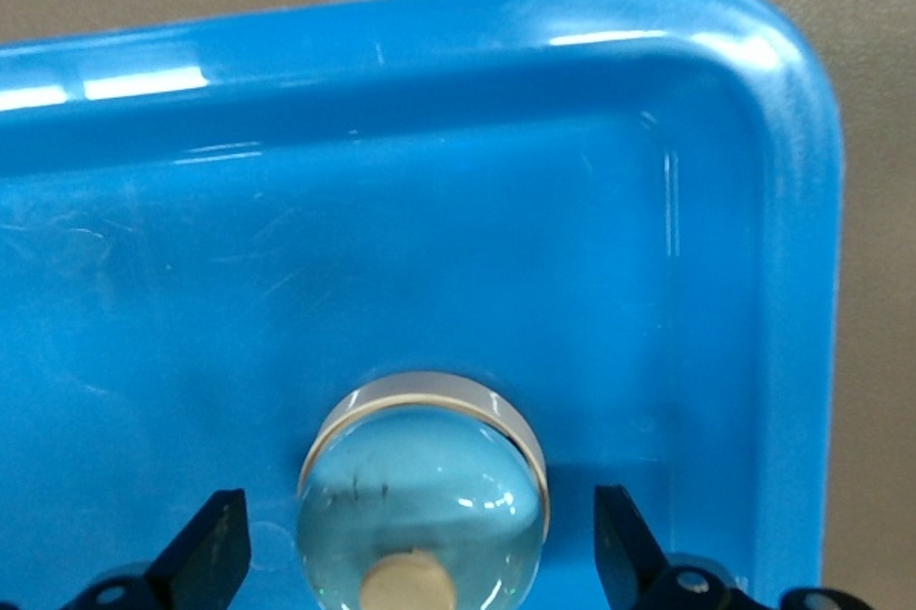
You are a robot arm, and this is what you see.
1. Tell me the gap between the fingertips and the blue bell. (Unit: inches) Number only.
1.7
